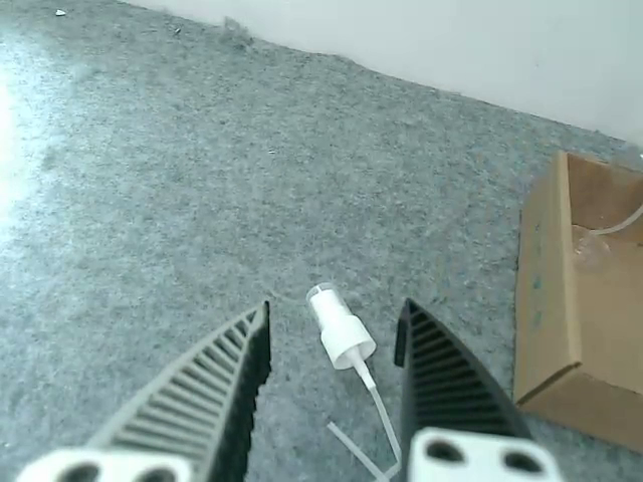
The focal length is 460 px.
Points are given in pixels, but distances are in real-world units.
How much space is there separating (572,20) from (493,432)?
441mm

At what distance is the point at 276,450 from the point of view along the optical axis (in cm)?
23.1

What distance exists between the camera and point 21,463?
212 mm

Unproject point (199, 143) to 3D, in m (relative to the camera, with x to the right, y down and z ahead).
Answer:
(-0.087, -0.072, 0.349)

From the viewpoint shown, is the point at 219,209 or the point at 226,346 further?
the point at 219,209

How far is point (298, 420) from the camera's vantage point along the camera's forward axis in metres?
0.240

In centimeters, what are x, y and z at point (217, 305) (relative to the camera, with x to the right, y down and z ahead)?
(-5.8, 4.0, 27.4)

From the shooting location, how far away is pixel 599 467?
0.796ft

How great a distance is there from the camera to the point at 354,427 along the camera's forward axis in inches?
9.61

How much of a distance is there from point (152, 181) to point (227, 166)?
0.054m

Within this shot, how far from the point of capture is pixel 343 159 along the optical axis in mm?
370

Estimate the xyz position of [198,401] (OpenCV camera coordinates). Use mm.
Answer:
(-23, 33, 92)

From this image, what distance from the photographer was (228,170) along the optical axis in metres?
0.338

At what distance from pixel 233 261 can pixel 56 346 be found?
0.352 ft

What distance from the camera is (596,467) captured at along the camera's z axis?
24.2 cm

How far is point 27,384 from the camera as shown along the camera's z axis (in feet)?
0.763

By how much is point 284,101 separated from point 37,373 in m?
0.270

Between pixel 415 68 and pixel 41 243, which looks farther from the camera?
pixel 415 68

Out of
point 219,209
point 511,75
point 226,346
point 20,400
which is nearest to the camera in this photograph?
point 226,346

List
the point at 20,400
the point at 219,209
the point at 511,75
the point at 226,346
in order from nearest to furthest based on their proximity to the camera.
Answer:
the point at 226,346 → the point at 20,400 → the point at 219,209 → the point at 511,75

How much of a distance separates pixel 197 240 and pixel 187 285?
0.033 m

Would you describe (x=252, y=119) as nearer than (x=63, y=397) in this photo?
No

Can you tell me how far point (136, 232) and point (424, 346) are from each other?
0.760ft
